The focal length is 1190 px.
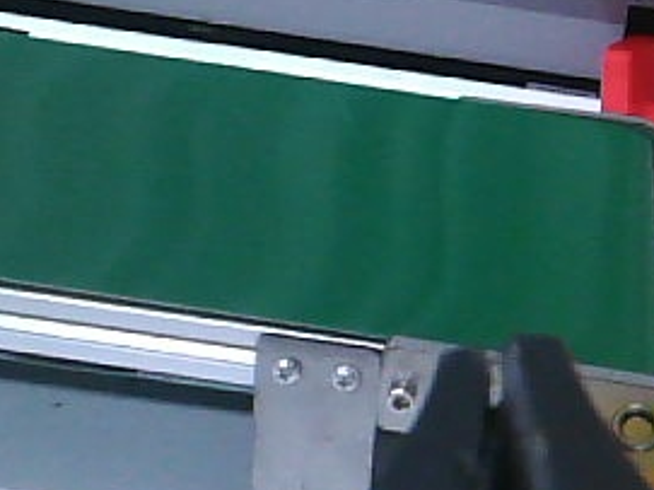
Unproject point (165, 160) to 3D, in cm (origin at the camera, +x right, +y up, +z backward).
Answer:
(-5.1, 2.7, -39.0)

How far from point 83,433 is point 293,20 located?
1.004 ft

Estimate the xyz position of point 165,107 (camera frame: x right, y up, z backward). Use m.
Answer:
(-0.056, 0.048, -0.421)

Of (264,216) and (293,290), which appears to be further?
(264,216)

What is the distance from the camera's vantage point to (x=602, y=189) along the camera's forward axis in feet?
1.268

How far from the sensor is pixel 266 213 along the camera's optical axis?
14.38 inches

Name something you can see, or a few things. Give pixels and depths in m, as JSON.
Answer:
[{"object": "green belt", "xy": [162, 179], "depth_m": 0.379}]

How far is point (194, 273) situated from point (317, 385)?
0.047 meters

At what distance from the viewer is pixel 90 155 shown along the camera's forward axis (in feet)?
1.280

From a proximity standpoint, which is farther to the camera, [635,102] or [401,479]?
[635,102]

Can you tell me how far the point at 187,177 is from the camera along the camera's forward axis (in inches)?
15.01

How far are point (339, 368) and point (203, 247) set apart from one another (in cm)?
5.7

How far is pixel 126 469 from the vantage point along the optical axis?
37.3cm

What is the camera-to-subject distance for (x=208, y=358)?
0.326 m

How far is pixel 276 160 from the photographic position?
15.49 inches

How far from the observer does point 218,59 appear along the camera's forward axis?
2.044 ft

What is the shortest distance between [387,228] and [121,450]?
0.341ft

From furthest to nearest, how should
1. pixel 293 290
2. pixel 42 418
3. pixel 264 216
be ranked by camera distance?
pixel 42 418, pixel 264 216, pixel 293 290
